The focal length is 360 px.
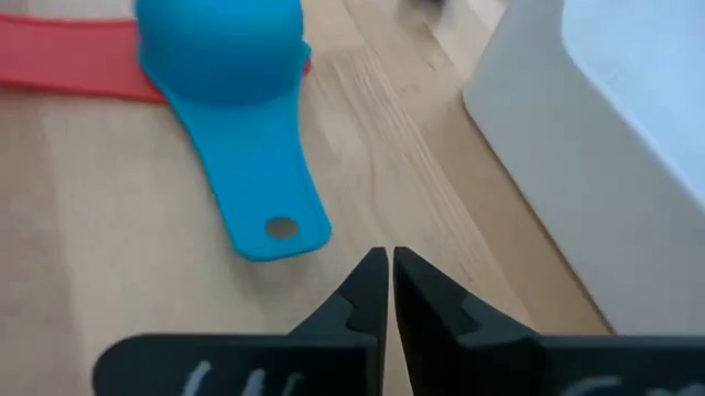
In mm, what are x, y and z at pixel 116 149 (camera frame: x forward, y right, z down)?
(123, -83, -18)

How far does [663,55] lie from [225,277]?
0.844ft

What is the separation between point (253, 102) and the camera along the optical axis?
14.1cm

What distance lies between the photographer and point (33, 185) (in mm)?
110

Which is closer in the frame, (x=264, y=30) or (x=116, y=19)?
(x=264, y=30)

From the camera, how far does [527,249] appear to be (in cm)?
15.5

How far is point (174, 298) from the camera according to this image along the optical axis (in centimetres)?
10.7

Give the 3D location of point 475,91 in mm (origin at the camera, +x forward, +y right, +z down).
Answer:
(177, 60, -54)

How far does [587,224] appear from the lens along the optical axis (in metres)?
0.141

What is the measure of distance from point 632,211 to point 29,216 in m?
0.196

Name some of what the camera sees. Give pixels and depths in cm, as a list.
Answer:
- white basket (596, 188): 13.3 cm
- red handle (66, 64): 13.2 cm
- light blue measuring cup (226, 55): 12.4 cm
- table (99, 209): 11.2 cm

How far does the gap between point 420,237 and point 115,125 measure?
121 mm

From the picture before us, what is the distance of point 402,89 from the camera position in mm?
181

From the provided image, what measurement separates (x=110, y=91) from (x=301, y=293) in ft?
0.338

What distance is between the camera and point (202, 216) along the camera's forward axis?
0.397 ft

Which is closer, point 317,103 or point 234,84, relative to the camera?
point 234,84

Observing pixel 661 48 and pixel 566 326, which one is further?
pixel 661 48

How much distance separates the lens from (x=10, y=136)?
11.5 cm
